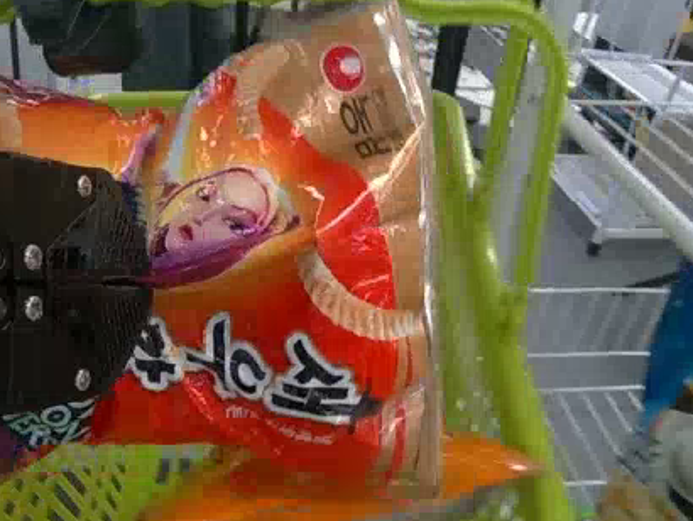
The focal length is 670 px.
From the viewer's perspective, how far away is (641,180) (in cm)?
32.6

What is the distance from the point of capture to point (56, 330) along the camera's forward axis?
0.472 feet

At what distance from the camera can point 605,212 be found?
7.061ft

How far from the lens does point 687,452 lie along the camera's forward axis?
415mm

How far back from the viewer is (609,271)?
6.622 ft

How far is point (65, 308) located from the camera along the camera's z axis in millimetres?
146

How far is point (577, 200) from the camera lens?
2248mm

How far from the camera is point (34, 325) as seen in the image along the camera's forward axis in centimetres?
13.8

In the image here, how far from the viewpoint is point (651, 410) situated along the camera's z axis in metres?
0.46
